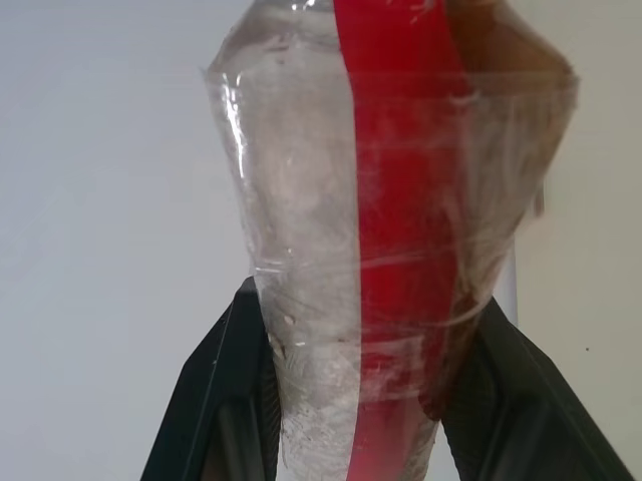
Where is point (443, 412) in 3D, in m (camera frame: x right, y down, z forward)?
(0.023, 0.033, 0.076)

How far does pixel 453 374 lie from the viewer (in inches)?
2.72

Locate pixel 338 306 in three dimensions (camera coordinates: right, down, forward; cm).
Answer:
(0.2, 1.0, 6.1)

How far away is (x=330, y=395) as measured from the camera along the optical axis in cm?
6.8

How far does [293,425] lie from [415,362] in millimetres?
29

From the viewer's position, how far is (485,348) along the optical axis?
0.065 meters

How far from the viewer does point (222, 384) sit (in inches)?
2.38

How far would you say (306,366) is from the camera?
2.64 inches

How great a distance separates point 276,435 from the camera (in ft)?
0.249

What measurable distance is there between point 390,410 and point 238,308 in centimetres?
3.2

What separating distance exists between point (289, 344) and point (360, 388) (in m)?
0.014

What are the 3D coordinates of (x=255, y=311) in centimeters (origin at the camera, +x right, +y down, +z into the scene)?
(-1.2, 1.2, 7.0)

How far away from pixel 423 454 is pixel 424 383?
0.028 meters

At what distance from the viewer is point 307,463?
0.083 meters

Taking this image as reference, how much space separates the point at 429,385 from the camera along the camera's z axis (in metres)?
0.068

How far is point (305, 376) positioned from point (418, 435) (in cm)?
2.7

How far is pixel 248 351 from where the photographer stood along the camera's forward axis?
0.063 meters
